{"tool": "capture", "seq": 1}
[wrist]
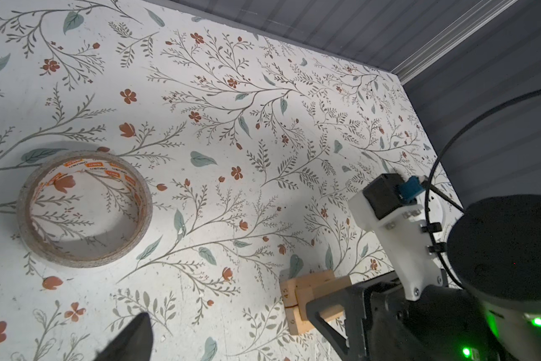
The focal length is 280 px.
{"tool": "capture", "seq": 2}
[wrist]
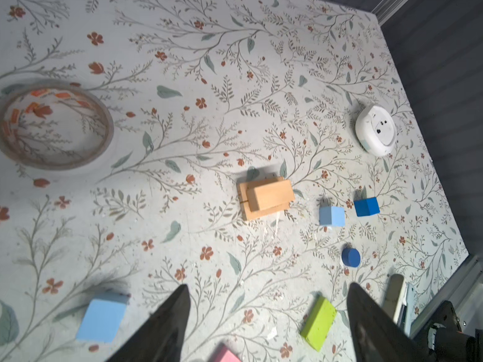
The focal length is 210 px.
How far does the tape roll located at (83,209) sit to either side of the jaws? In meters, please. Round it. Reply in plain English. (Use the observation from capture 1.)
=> The lateral offset of the tape roll located at (83,209) from the gripper fingertips is 0.15 m to the left.
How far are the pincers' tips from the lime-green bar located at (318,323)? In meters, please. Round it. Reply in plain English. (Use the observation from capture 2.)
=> The lime-green bar located at (318,323) lies roughly 0.27 m from the fingertips.
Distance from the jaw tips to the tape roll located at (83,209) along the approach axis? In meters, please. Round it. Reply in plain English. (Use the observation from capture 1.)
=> Depth-wise, along the approach, the tape roll located at (83,209) lies in front of the fingers by 0.14 m.
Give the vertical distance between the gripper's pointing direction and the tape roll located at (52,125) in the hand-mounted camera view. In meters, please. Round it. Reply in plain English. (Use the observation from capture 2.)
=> Seen from the wrist camera, the tape roll located at (52,125) sits off the gripper axis vertically, at 0.03 m up.
